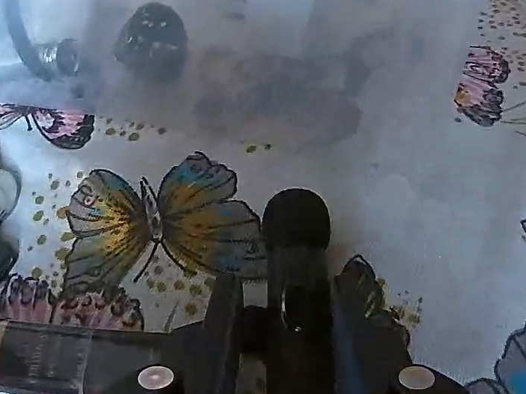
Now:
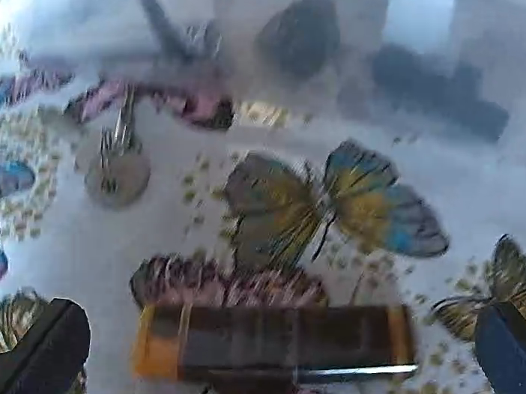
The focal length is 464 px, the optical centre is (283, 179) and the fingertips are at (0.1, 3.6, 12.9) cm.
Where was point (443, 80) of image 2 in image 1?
[305, 80]
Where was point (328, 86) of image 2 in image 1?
[186, 96]
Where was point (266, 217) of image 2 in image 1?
[99, 236]
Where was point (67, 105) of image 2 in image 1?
out of view
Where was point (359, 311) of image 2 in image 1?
[165, 337]
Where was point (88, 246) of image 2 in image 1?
out of view
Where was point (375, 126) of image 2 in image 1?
[231, 135]
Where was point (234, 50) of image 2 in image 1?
[96, 65]
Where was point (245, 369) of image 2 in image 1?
[42, 385]
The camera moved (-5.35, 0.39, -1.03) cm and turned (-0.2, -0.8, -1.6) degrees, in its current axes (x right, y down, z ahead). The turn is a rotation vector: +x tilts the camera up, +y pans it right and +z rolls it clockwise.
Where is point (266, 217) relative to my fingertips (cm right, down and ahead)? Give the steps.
Match in image 1: (99, 236)
Lens distortion: large, but it has little effect on this depth
Corrected for the turn = (99, 236) rotated by (0.2, 0.8, 1.6) degrees = (105, 229)
Disparity in x = 105 - 266 = -161 px
Pixels from centre = 105 - 283 = -178 px
Depth = (focal length * move right - pixels from centre * move ahead) / disparity = (464 * (-5.35) - (-178) * (-1.03)) / (-161) = (-2482.4 - 183.34) / (-161) = -2665.74 / (-161) = 16.6 cm
Right of the camera = (x - centre x) * depth / focal length = (266 - 283) * 16.6 / 464 = -0.6 cm
Down from the camera = (y - centre y) * depth / focal length = (217 - 179) * 16.6 / 464 = 1.4 cm
Offset = (right, down, depth) - fingertips = (-0.6, 1.4, 16.6) - (0.1, 3.6, 12.9) = (-0.7, -2.2, 3.7) cm
Is that point where the fingertips would close? no
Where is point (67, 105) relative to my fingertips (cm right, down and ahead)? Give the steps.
Match in image 1: out of view, so can't triangulate
Estimated depth ≈ 19.5 cm
Right of the camera ≈ -9.9 cm
Down from the camera ≈ -3.4 cm
Offset = (right, down, depth) - fingertips = (-9.9, -3.4, 19.5) - (0.1, 3.6, 12.9) = (-10.0, -7.0, 6.6) cm
Is that point where the fingertips would close? no
